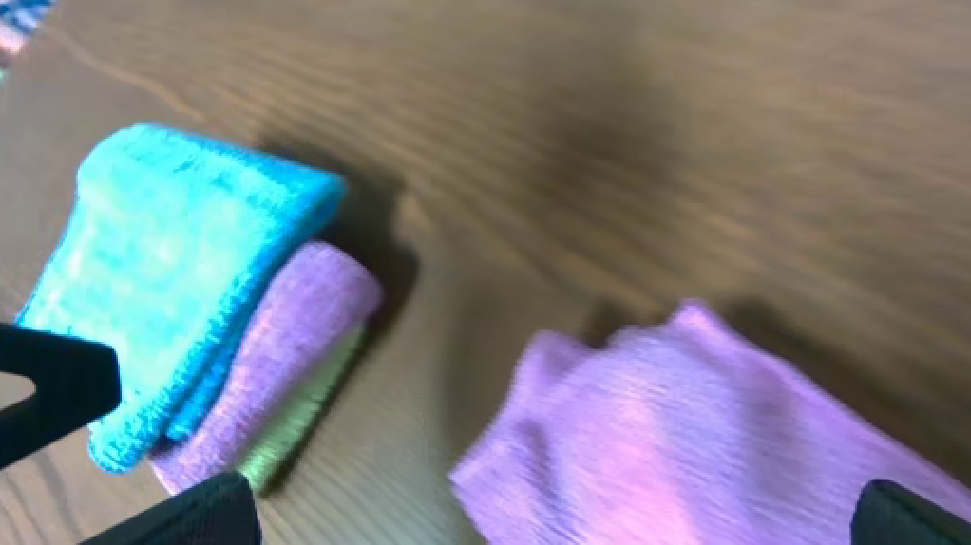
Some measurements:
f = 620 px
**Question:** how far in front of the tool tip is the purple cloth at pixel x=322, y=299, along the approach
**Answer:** ~0.183 meters.

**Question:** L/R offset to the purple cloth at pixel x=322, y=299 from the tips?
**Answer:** 0.104 meters to the left.

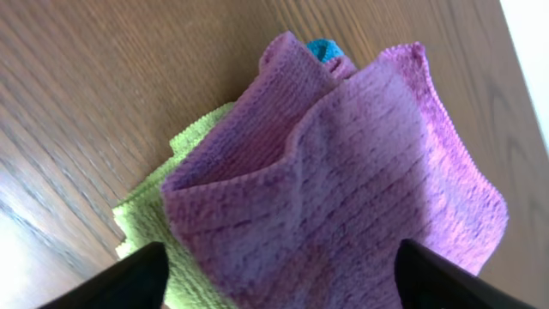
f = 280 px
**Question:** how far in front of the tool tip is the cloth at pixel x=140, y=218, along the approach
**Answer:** ~0.037 meters.

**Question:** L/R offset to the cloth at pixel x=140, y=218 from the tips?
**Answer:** 0.065 meters to the left.

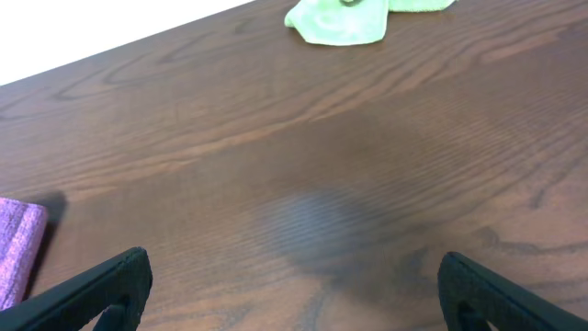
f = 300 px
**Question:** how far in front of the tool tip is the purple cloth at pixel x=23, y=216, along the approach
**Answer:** ~0.192 meters.

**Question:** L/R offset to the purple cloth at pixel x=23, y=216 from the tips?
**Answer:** 0.290 meters to the left.

